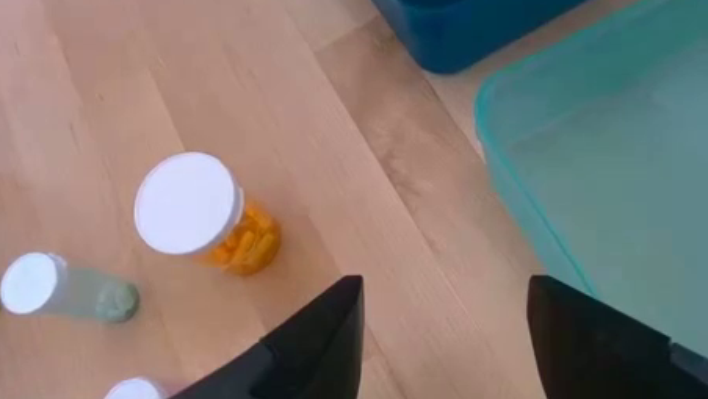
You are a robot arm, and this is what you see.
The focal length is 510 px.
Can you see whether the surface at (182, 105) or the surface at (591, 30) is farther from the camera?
the surface at (182, 105)
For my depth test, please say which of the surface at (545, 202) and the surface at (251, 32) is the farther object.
the surface at (251, 32)
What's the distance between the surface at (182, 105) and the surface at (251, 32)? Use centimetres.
6.0 cm
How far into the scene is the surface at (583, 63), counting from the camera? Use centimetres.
21.7 cm
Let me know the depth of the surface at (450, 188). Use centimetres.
25.5 cm
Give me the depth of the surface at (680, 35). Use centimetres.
24.0 cm
